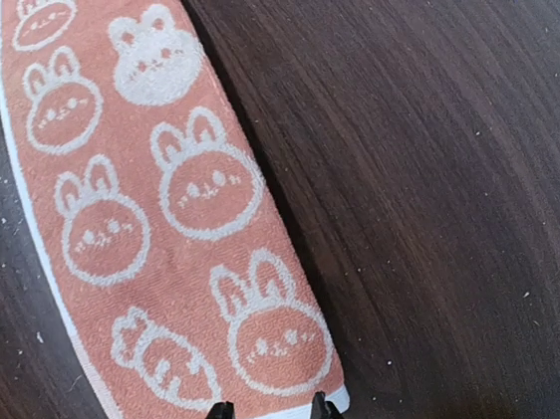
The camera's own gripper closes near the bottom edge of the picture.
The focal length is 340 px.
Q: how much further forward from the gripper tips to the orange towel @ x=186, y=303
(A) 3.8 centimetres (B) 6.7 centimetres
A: B
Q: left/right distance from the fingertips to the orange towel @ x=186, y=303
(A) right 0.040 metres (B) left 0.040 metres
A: B
